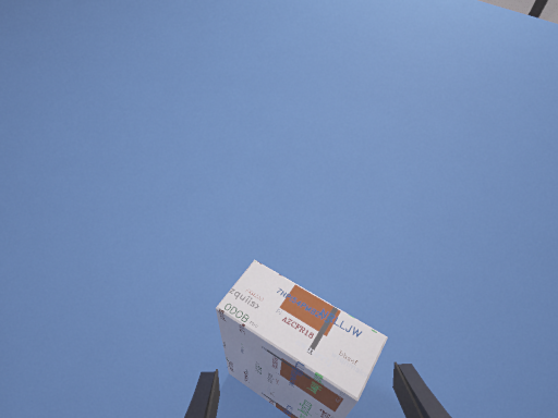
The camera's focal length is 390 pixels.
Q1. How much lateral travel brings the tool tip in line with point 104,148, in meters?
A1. Left by 0.172 m.

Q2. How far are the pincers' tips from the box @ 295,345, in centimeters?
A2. ~2.7 cm.

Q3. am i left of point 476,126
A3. Yep.

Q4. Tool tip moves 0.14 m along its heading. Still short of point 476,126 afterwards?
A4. Yep.

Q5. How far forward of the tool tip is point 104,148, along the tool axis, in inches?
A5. ~10.5 in.

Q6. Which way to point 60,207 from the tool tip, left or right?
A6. Left.

